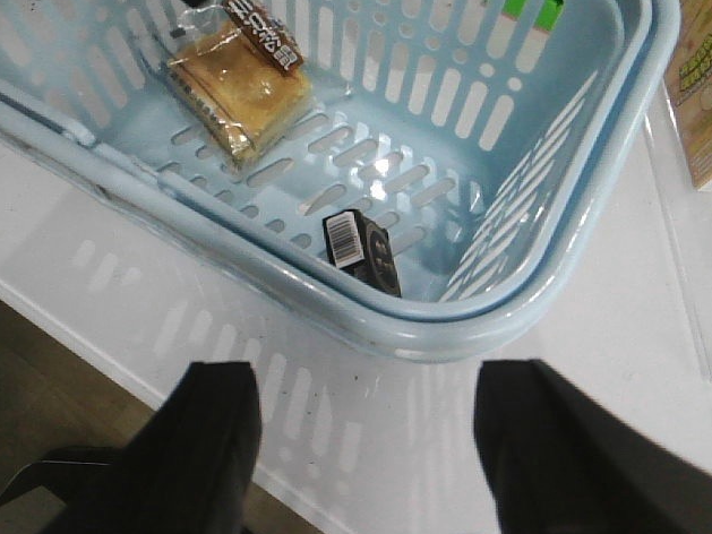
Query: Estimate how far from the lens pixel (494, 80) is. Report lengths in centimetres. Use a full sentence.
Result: Looking through the camera, pixel (494, 80) is about 34.3 centimetres away.
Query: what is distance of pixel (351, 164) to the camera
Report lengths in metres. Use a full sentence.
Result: Looking through the camera, pixel (351, 164) is about 0.410 metres away.
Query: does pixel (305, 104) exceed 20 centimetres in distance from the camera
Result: yes
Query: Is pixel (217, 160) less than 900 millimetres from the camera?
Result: yes
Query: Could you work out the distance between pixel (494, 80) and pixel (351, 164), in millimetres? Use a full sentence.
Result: The 3D distance between pixel (494, 80) and pixel (351, 164) comes to 118 millimetres.
